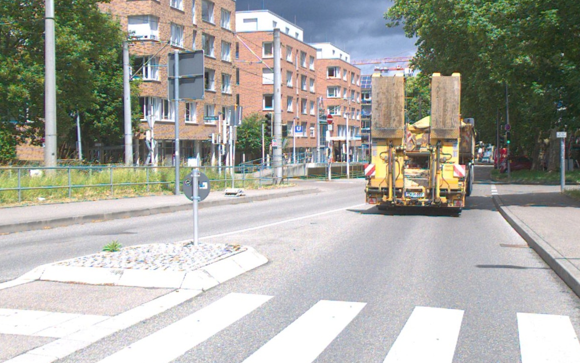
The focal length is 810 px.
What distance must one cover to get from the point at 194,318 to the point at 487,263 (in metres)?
5.61

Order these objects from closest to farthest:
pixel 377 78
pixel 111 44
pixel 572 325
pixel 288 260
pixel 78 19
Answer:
pixel 572 325, pixel 288 260, pixel 377 78, pixel 78 19, pixel 111 44

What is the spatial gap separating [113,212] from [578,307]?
12.7 meters

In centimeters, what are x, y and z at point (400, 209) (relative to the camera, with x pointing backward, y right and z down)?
(-2343, 319, 76)

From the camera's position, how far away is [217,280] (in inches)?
369

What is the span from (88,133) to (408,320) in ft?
162

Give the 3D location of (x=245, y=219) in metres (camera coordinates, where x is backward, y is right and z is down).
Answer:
(-19.24, -1.05, 0.86)

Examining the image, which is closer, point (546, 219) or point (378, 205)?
point (546, 219)

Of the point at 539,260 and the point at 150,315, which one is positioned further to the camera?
the point at 539,260

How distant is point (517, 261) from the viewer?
12006 mm

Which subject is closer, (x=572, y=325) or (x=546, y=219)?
(x=572, y=325)

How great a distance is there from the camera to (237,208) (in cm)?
2256

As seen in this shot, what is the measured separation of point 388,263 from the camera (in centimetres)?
1171

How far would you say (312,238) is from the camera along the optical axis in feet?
49.5

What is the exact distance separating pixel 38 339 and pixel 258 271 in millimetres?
4263

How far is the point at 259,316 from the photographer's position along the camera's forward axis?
7825mm

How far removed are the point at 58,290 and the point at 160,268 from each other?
122cm

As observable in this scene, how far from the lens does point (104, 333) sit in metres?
7.02

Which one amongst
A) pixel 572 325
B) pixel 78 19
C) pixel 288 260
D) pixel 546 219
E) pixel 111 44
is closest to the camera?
pixel 572 325

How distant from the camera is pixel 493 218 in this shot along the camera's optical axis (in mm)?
20065

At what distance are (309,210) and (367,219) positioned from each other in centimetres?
318

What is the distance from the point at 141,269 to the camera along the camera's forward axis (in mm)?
9671

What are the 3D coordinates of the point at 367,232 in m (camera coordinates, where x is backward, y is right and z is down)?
(-16.38, 1.58, 0.98)
